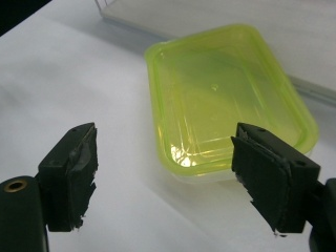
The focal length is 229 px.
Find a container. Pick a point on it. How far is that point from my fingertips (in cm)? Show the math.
Where the fingertips would meet: pixel (163, 139), depth ~ 11.2 cm
Container: pixel (221, 88), depth ~ 25.3 cm
Forward = object depth - fingertip depth = 25.3 - 11.2 = 14.1 cm
Right of the fingertips ~ 7.6 cm
Down from the fingertips ~ -4.8 cm
Straight-line distance = sqrt(forward**2 + right**2 + down**2) = sqrt(14.1**2 + 7.6**2 + (-4.8)**2) = 16.7 cm
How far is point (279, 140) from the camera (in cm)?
8.2
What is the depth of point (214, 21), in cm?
29.8
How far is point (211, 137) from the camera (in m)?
0.23
